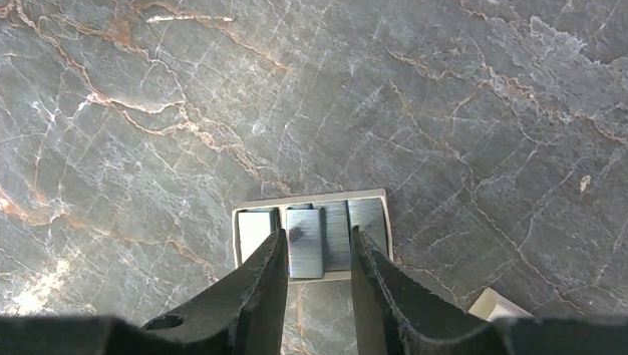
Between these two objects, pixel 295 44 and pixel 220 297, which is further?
pixel 295 44

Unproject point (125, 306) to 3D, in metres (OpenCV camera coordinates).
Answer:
(-0.081, 0.056, 0.187)

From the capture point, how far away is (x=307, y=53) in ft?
0.52

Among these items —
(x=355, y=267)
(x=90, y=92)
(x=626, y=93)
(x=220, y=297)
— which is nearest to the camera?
(x=220, y=297)

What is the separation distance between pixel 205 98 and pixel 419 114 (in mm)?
81

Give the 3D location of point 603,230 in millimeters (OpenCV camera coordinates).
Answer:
(104, 19, 151)

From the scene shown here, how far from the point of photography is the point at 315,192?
0.545ft

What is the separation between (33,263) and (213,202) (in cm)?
9.0

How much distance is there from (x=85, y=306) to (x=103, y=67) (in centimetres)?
10.3

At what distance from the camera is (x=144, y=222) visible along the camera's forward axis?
18.0cm

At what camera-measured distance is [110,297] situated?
0.19 m

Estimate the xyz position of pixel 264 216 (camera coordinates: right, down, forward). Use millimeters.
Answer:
(-18, 14, 158)

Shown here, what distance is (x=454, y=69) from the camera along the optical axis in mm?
152

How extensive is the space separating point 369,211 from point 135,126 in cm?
9.8

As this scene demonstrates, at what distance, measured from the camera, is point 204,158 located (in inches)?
6.75

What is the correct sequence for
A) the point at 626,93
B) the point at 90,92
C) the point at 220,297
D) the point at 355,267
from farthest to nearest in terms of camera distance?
the point at 90,92 > the point at 626,93 > the point at 355,267 > the point at 220,297

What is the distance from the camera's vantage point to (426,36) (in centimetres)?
15.2

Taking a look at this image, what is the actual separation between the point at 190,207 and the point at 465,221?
0.11 metres

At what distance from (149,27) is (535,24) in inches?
5.47

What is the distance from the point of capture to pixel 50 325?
0.03 m

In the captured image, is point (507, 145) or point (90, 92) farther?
point (90, 92)

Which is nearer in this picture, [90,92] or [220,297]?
[220,297]

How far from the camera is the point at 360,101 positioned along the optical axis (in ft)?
0.52
